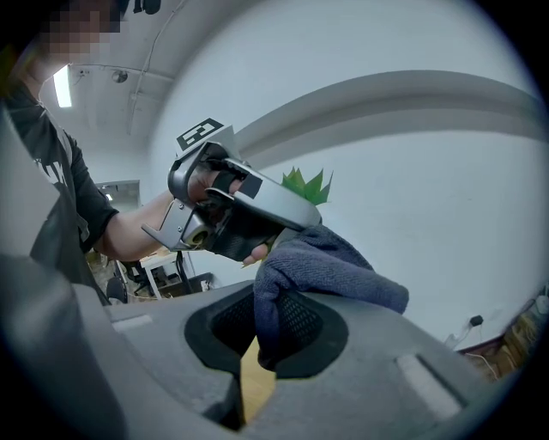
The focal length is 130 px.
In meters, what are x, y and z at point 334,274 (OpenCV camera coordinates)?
(0.044, 0.040, 0.082)

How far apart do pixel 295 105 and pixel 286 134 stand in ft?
0.580

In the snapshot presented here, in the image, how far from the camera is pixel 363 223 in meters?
0.457

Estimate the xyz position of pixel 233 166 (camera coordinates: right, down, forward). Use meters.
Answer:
(-0.035, -0.047, 0.110)

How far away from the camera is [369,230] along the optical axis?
447mm

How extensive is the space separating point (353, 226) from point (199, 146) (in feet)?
1.831

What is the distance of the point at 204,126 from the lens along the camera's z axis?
0.122m

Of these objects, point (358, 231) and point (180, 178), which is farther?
point (358, 231)

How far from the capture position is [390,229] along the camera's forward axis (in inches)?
15.72

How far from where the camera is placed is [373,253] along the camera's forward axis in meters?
0.448

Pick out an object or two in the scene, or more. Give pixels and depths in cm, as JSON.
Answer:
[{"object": "cloth", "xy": [330, 266], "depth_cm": 8.5}]

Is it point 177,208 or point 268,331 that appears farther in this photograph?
point 177,208

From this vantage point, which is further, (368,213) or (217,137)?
(368,213)

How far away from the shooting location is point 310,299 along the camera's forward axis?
7.5 cm

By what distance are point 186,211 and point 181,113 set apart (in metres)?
1.377

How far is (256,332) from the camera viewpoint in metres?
0.090

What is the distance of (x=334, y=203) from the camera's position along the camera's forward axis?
508 mm

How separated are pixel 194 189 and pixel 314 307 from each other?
14.8 cm
